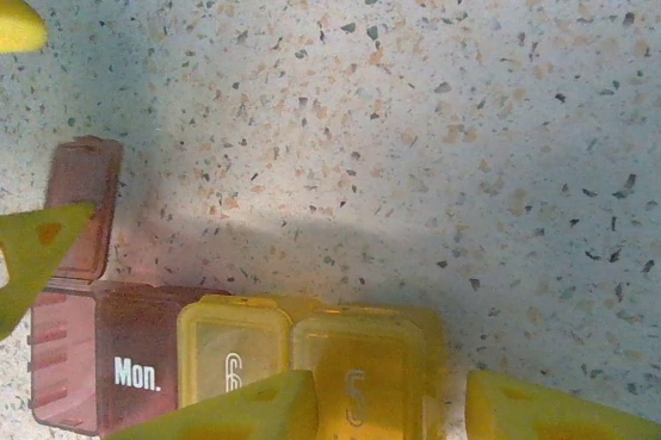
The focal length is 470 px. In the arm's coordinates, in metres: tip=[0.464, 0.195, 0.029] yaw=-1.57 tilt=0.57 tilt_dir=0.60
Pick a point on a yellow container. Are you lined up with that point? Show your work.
Yellow container: at (364, 389)
Going straight down, the gripper lands at: (390, 394)
Offset right in the picture: about -0.004 m
Offset up in the picture: about 0.002 m
Picture right, in the arm's axes = (cos(yaw), sin(yaw)) = (cos(-1.57), sin(-1.57)) = (0.001, -1.000)
Picture up, in the arm's axes = (-sin(yaw), cos(yaw)) = (1.000, 0.001)
Move = offset right * picture right + offset up * picture up = -0.004 * (0.001, -1.000) + 0.002 * (1.000, 0.001) = (0.002, 0.004) m
Goal = tip + move = (0.464, 0.195) + (0.002, 0.004) = (0.466, 0.199) m
Distance to move = sqrt(0.002^2 + 0.004^2) = 0.004 m
Lined up (within 0.02 m)? 0.004 < 0.02, so yes
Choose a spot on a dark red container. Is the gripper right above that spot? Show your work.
Dark red container: at (105, 373)
Going straight down, the gripper lands at: (390, 394)
Offset right in the picture: about -0.077 m
Offset up in the picture: about -0.004 m
Picture right, in the arm's axes = (cos(yaw), sin(yaw)) = (cos(-1.57), sin(-1.57)) = (0.001, -1.000)
Picture up, in the arm's axes = (-sin(yaw), cos(yaw)) = (1.000, 0.001)
Move = offset right * picture right + offset up * picture up = -0.077 * (0.001, -1.000) + (-0.004) * (1.000, 0.001) = (-0.004, 0.077) m
Goal = tip + move = (0.464, 0.195) + (-0.004, 0.077) = (0.460, 0.272) m
Distance to move = sqrt((-0.004)^2 + 0.077^2) = 0.077 m
Lined up (within 0.02 m)? 0.077 >= 0.02, so no
